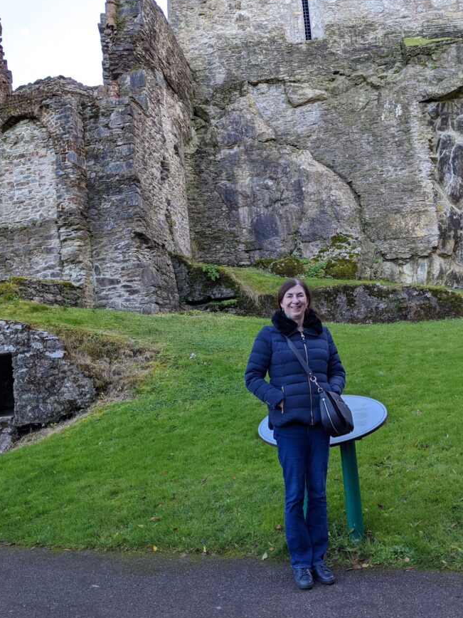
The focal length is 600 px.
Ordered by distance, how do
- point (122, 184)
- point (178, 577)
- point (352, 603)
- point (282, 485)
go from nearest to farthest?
point (352, 603), point (178, 577), point (282, 485), point (122, 184)

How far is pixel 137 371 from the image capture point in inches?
428

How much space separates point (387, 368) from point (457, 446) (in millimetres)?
3694

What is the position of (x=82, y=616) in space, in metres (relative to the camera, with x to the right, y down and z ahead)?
(-1.08, 2.21, 4.23)

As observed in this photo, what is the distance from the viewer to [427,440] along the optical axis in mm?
6766

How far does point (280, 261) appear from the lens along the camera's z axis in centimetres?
2168

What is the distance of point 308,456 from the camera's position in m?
4.49

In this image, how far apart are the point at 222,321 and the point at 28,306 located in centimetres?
469

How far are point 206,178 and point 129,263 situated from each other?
25.1ft

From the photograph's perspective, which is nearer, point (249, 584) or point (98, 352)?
point (249, 584)

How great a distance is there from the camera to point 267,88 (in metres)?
24.5

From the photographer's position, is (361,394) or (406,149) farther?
(406,149)

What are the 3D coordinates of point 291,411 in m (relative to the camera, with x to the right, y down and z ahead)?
(0.45, 0.76, 4.39)

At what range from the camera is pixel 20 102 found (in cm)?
1825

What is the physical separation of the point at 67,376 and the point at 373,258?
47.5 ft

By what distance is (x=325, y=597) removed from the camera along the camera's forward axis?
4.13 meters

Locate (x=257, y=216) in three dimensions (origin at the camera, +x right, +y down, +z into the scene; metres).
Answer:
(0.99, -3.46, 22.59)

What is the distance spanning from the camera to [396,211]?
2231 cm

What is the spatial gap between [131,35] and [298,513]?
17.8 metres

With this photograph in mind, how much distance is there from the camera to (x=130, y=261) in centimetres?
1675

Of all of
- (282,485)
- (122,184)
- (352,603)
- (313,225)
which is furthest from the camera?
(313,225)

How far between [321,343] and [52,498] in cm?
418

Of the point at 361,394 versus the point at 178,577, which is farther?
the point at 361,394
